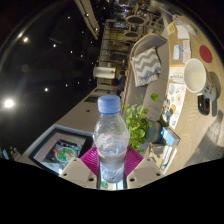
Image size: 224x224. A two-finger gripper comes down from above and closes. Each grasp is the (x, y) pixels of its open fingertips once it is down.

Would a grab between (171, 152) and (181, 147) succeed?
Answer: No

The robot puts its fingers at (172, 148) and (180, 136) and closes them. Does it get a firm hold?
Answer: No

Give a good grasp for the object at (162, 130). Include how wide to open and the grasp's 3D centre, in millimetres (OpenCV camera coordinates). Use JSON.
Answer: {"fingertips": [[174, 130], [174, 148]], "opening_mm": 81, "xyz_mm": [272, 121, 295]}

